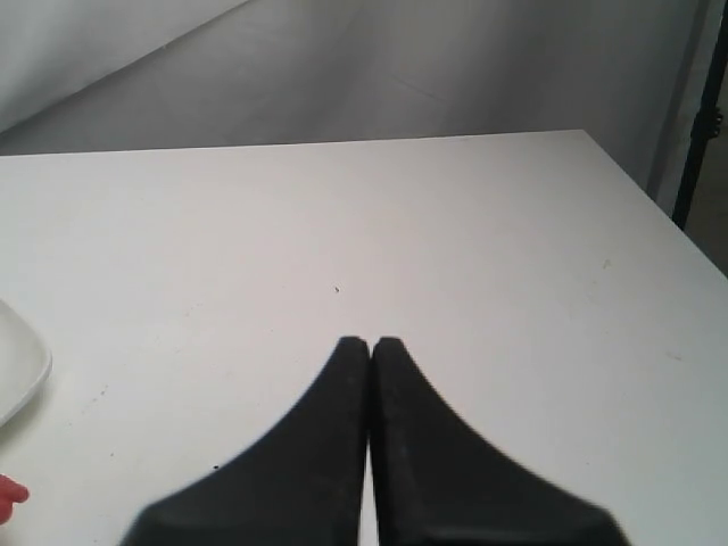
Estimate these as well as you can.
From the camera's viewpoint, the closer of point column 611, row 436 and point column 505, row 299 is point column 611, row 436.
Checking point column 358, row 369 against point column 504, row 207, the one with less depth is point column 358, row 369.
Measured in 3D, the distance from point column 34, row 489 to point column 611, row 436 is 0.311 m.
Looking at point column 327, row 109 and point column 34, row 489, what sits nearer the lens is point column 34, row 489.
Seen from the camera, point column 656, row 163 lies at a depth of 0.880 m.
